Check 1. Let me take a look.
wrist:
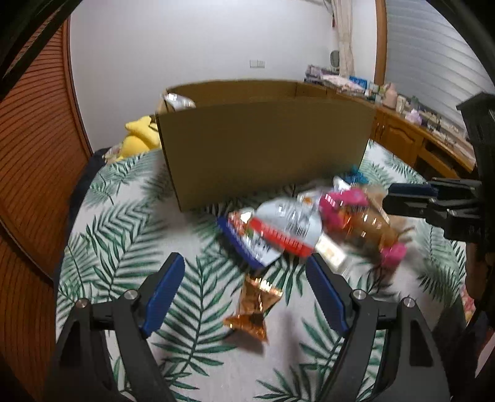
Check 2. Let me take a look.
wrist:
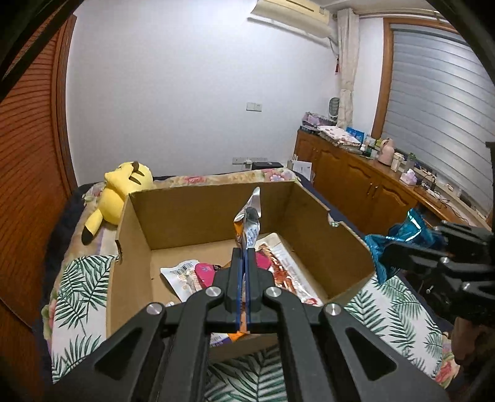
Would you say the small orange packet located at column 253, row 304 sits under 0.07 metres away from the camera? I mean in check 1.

no

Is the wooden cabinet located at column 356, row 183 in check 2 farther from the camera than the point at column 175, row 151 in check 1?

yes

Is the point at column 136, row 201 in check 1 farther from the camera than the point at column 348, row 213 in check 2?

no

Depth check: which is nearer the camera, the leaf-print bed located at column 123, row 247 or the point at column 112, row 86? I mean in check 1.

leaf-print bed located at column 123, row 247

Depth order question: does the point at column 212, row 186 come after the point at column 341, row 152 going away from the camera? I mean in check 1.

no

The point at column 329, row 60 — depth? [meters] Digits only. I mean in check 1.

1.710

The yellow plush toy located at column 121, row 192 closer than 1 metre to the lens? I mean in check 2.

yes

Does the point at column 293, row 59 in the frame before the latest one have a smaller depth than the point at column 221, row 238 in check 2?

no

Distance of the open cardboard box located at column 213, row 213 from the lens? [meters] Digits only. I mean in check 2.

0.331

